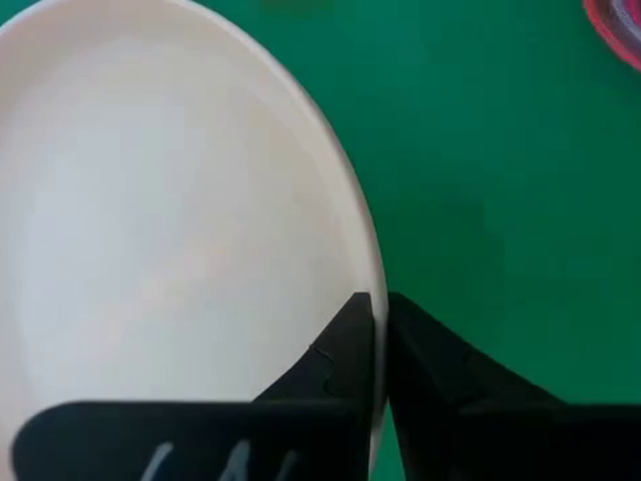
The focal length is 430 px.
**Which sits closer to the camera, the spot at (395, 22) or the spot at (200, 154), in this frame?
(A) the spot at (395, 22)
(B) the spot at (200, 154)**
B

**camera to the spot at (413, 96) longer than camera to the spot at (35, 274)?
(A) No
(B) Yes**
B

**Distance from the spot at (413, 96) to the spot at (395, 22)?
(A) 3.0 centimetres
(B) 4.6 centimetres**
B

